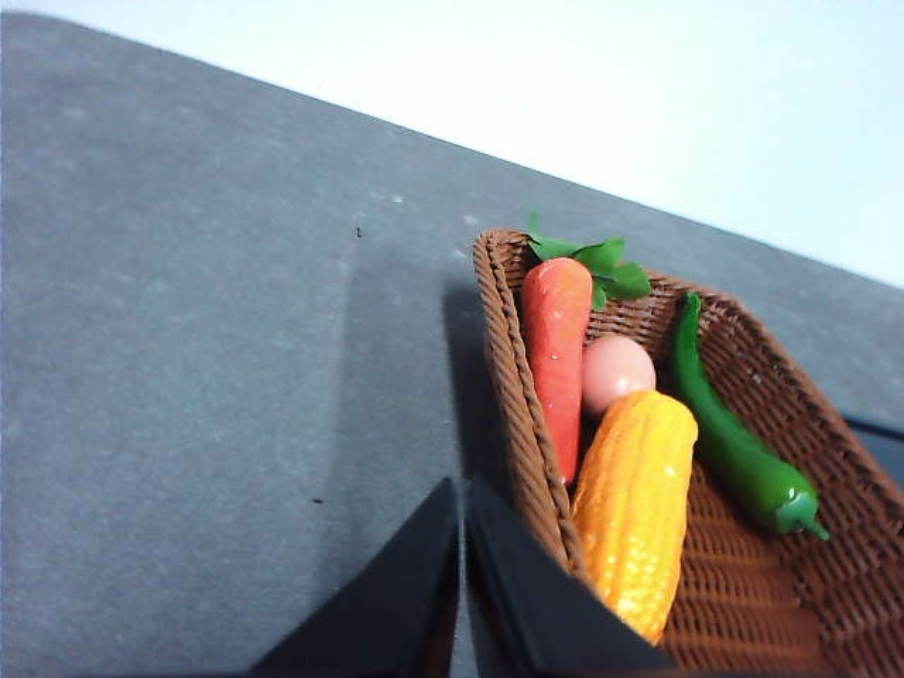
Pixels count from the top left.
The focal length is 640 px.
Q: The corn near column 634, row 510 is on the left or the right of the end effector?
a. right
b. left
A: a
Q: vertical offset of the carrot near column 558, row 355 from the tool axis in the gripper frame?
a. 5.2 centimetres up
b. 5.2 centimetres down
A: b
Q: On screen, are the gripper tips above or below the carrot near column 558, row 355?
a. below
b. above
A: a
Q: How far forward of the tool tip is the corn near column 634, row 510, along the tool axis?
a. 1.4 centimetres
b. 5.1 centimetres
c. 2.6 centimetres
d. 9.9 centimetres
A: d
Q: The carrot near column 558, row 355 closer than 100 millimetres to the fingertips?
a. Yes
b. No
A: b
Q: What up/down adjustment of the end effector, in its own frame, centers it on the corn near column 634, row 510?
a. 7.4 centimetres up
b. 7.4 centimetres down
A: b
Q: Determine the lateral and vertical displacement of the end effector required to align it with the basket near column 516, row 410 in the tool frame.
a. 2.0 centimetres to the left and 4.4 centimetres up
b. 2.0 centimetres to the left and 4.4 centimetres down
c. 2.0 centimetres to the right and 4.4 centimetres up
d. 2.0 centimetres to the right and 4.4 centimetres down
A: d
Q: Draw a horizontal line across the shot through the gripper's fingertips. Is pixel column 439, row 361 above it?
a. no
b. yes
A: b
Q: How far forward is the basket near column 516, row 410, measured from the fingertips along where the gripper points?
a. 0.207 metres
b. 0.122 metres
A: b
